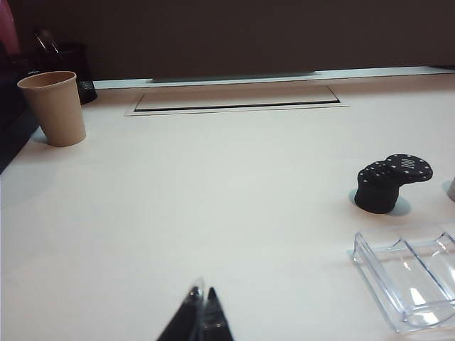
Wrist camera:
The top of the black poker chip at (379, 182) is 54 millimeters above the table.
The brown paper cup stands 93 millimeters high.
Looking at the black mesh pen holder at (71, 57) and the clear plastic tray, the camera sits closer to the clear plastic tray.
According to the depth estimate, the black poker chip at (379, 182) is 307 millimeters from the camera.
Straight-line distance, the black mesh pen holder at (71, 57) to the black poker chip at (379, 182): 553 millimeters.
